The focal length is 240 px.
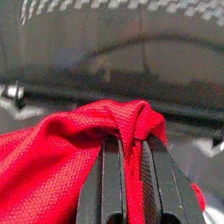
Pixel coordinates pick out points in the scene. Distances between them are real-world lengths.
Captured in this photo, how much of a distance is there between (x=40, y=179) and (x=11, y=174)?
0.011 metres

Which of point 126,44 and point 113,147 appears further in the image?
point 126,44

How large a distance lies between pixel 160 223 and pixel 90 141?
43 mm

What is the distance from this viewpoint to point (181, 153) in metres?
0.296

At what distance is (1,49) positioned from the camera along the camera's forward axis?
13.25 inches

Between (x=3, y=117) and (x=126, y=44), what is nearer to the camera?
(x=126, y=44)

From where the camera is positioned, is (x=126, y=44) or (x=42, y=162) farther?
(x=126, y=44)

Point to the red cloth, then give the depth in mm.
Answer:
(2, 187), 83 mm

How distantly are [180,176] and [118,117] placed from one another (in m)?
0.032

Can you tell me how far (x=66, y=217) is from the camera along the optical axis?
0.269ft

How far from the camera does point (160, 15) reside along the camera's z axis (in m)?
0.268

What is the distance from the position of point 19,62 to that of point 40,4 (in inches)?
3.59

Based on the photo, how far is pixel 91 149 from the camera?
97 millimetres

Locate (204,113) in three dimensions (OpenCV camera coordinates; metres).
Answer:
(0.116, 0.001, 0.302)

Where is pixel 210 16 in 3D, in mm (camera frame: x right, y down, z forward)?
(105, -101, 255)

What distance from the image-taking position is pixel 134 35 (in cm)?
28.7

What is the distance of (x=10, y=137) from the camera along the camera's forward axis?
103 millimetres

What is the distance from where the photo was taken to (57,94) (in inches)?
13.67
